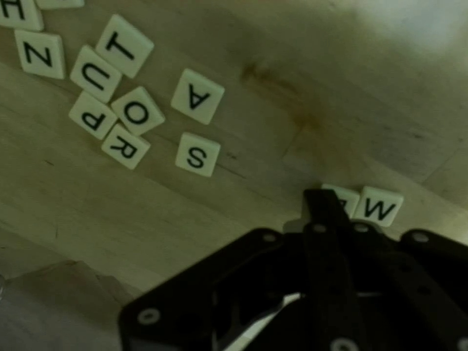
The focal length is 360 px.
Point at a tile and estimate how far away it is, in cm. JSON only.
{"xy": [199, 93], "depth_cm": 15.3}
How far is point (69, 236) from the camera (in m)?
0.224
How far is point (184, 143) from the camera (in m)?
0.169
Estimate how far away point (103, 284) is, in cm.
24.4
